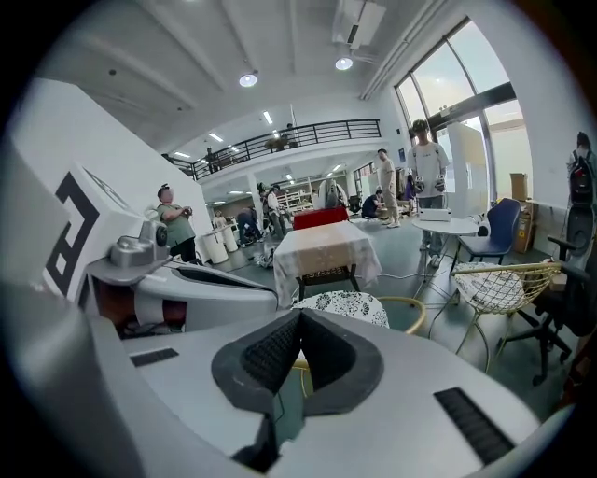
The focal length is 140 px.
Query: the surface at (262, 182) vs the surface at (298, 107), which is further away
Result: The surface at (262, 182), it's more distant.
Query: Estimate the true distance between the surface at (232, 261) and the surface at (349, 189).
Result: 5.38m or so.
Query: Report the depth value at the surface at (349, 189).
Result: 5.87m.
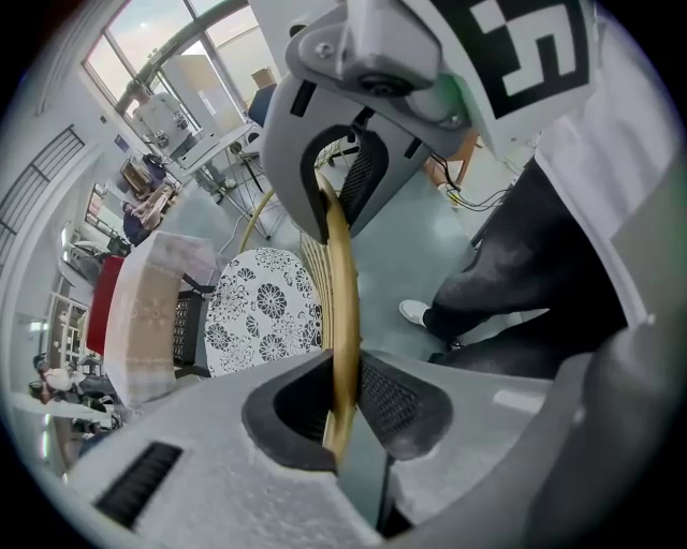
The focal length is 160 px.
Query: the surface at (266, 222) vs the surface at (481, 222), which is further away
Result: The surface at (266, 222), it's more distant.
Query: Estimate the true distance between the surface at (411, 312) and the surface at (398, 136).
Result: 0.75m or so.
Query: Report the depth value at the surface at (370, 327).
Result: 0.76m.
